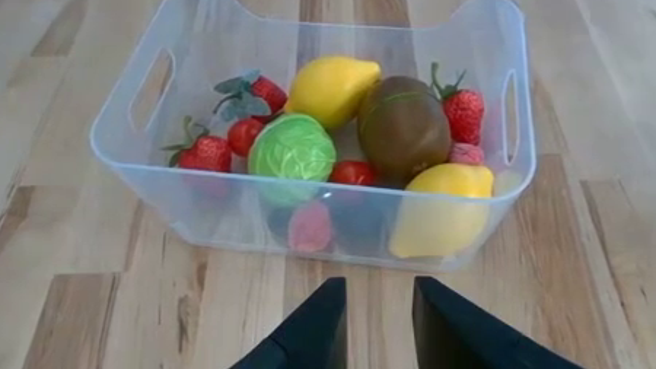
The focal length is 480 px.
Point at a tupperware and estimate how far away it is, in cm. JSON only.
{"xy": [207, 40], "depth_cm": 31.2}
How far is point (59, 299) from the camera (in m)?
0.258
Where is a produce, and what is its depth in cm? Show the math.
Location: (334, 80)
Edges: (298, 72), (361, 100)
Size in the image = √((361 − 298)² + (100 − 72)²) = 69 px
Real size ≈ 4.3 cm
Distance from the camera = focal length × real size ÷ size in the image = 480 × 4.3 ÷ 69 = 29.9 cm
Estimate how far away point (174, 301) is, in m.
0.255
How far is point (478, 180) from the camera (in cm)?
24.7
